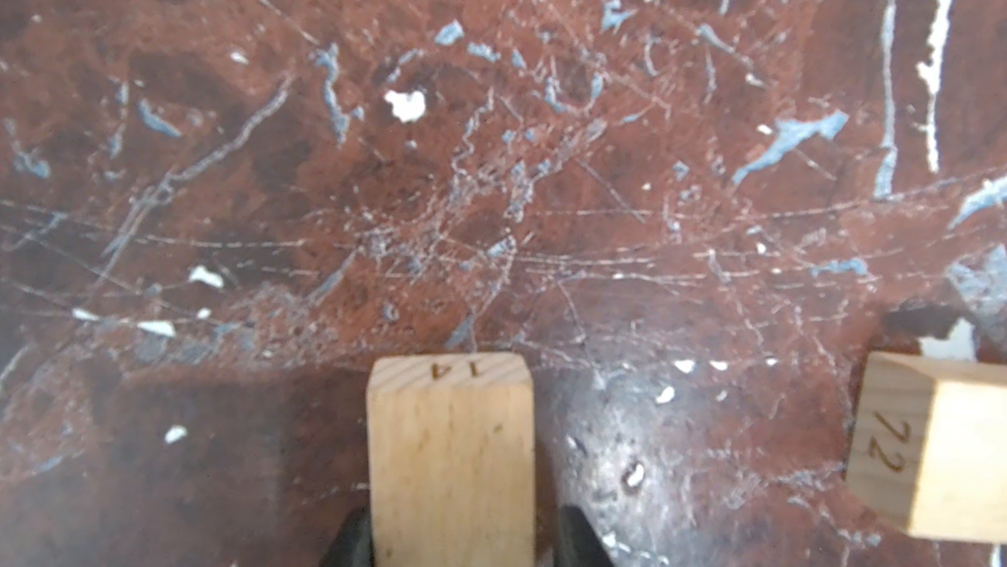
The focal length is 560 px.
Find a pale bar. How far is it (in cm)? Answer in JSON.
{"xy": [449, 434], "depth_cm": 8.3}
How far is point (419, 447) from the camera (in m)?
0.083
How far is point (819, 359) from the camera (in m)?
0.102
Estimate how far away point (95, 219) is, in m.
0.090
